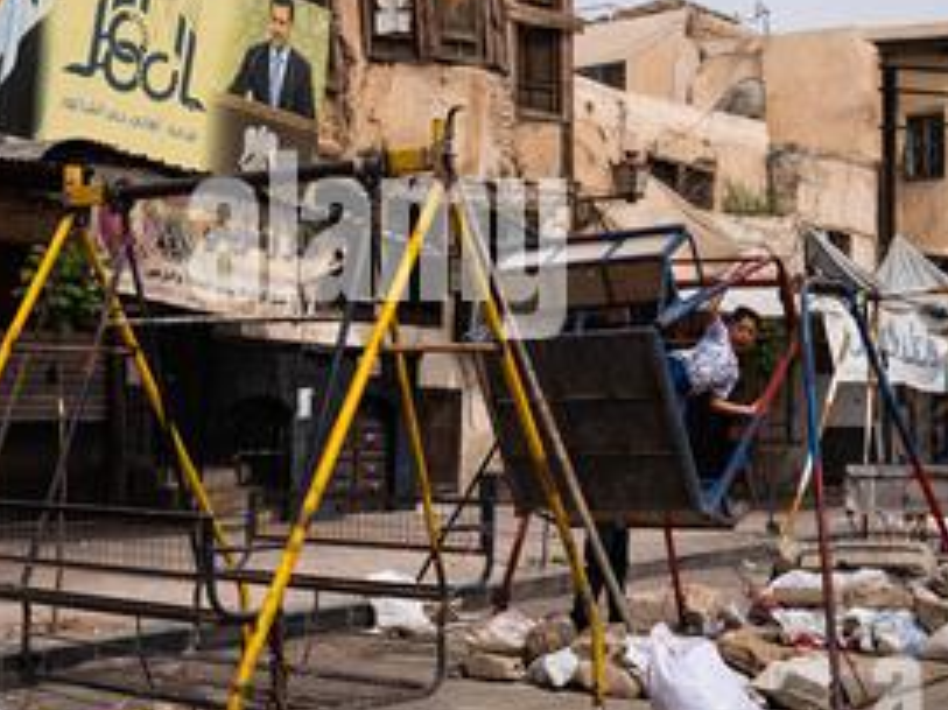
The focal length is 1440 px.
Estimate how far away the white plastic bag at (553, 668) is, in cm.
809.4
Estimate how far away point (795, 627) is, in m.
9.34
